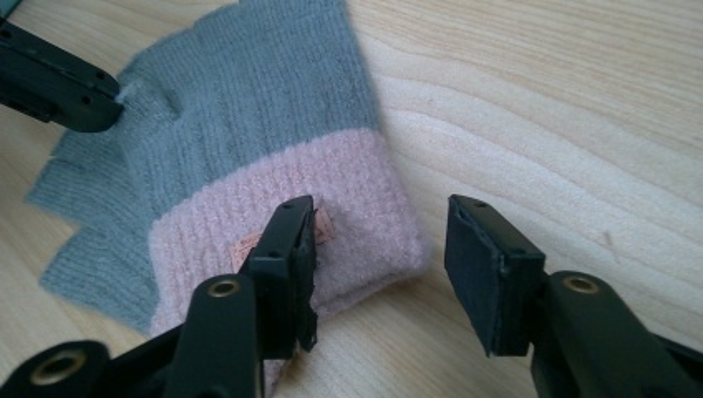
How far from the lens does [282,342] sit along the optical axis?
0.070m

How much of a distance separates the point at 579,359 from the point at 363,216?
61 mm

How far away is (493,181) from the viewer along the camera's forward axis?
127 mm

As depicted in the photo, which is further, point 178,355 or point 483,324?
point 483,324

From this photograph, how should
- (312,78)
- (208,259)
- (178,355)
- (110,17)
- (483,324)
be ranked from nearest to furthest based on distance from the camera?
(178,355) → (483,324) → (208,259) → (312,78) → (110,17)

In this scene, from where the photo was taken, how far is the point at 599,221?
0.115 m

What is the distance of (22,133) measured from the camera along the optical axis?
0.197 metres

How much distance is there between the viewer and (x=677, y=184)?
0.370 feet

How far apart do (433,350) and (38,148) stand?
219 mm

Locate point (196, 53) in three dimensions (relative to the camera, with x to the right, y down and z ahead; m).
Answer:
(-0.074, -0.069, 0.171)

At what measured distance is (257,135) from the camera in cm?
14.6

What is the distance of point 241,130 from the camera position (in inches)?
5.83

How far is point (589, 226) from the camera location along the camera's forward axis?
0.115 metres

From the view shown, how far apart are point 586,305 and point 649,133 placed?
9.3cm

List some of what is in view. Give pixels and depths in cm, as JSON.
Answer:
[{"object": "pink cuff", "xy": [365, 181], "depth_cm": 11.5}]

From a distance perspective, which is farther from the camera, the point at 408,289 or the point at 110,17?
the point at 110,17

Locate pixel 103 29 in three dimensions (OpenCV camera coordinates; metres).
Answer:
(-0.143, -0.098, 0.206)

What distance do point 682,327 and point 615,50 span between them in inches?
3.73
